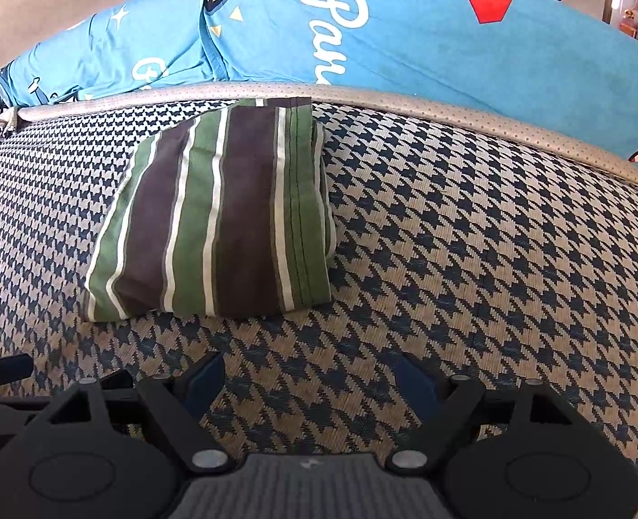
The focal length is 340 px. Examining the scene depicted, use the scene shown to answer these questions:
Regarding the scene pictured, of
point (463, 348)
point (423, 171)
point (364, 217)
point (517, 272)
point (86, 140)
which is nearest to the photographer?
point (463, 348)

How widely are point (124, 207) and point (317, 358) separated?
0.647 ft

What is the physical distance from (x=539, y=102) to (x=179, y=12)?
18.90 inches

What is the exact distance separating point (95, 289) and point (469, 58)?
16.50 inches

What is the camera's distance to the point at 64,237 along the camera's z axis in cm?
25.8

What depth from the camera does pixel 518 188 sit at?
0.249m

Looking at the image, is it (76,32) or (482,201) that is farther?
(76,32)

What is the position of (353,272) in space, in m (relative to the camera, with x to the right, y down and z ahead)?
(0.021, 0.008, 0.210)

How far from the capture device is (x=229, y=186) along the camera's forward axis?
8.75 inches

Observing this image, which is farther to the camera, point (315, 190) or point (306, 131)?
point (306, 131)

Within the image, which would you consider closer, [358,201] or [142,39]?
[358,201]

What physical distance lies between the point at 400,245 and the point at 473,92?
0.783 ft

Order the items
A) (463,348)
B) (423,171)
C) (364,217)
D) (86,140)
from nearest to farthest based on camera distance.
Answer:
1. (463,348)
2. (364,217)
3. (423,171)
4. (86,140)

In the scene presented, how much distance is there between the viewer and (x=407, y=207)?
240mm

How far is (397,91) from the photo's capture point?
35.0 centimetres

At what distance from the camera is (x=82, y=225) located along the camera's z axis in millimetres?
265

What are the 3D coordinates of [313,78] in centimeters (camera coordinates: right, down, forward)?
(-0.6, -22.1, 37.4)

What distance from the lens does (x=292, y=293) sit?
192 mm

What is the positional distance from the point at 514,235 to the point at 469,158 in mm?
94

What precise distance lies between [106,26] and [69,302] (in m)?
0.502

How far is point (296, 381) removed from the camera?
17.1cm

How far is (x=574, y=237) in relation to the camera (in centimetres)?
21.4

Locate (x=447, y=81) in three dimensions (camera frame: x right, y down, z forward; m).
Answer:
(0.145, -0.201, 0.325)
